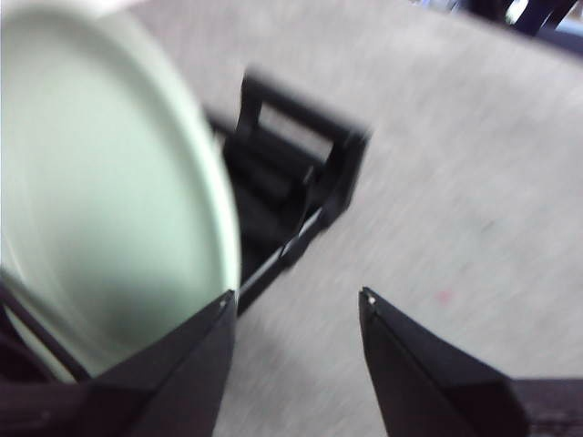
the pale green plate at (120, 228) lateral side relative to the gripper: left
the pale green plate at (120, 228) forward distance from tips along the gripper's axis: 7.4 centimeters
